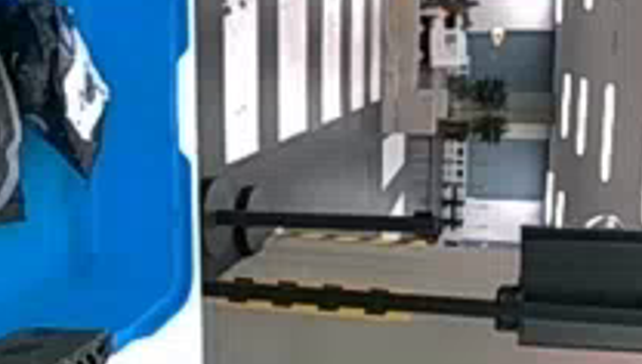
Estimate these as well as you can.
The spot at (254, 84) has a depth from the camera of 3.15 m.
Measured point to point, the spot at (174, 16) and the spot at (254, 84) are 2.67 m apart.
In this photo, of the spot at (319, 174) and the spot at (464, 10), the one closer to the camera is the spot at (319, 174).
